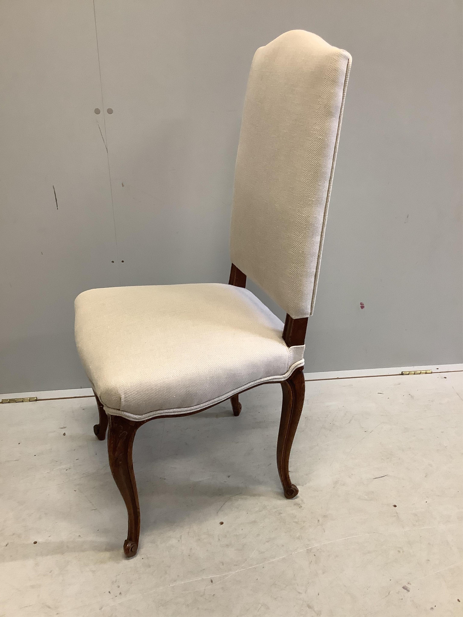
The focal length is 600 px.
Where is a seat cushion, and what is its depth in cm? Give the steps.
Pixel: (178, 346)
Edges: (78, 348), (302, 346)
Apparent size = sqrt((302 - 78)**2 + (348 - 346)**2) = 224 px
True size ~ 52.0 cm
Depth = focal length * true size / apparent size = 600 * 52.0 / 224 = 139.3 cm
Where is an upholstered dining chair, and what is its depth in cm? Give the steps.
Pixel: (264, 248)
Edges: (127, 556), (338, 52)
Apparent size = sqrt((338 - 127)**2 + (556 - 52)**2) = 546 px
True size ~ 126.9 cm
Depth = focal length * true size / apparent size = 600 * 126.9 / 546 = 139.5 cm
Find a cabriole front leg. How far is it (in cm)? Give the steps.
Pixel: (125, 474)
Edges: (118, 416), (134, 553)
Apparent size = sqrt((134 - 118)**2 + (553 - 416)**2) = 138 px
True size ~ 31.2 cm
Depth = focal length * true size / apparent size = 600 * 31.2 / 138 = 135.7 cm
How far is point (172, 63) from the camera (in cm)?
173.5
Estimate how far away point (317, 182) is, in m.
1.304
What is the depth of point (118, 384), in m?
1.257
